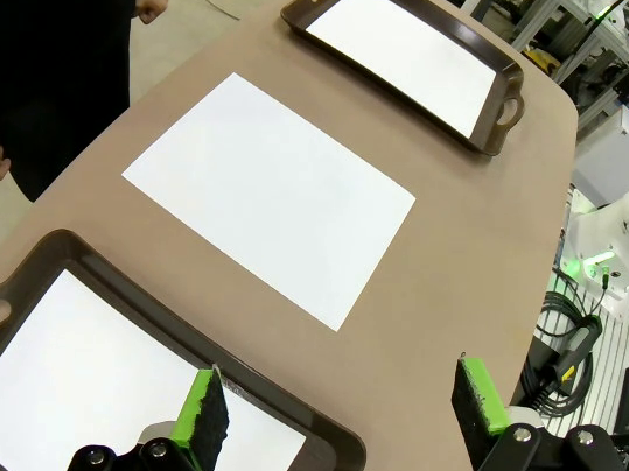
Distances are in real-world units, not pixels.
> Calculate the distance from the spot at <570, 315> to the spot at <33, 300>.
0.883 meters
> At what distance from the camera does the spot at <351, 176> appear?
0.524 meters
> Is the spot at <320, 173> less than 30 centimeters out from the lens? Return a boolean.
false
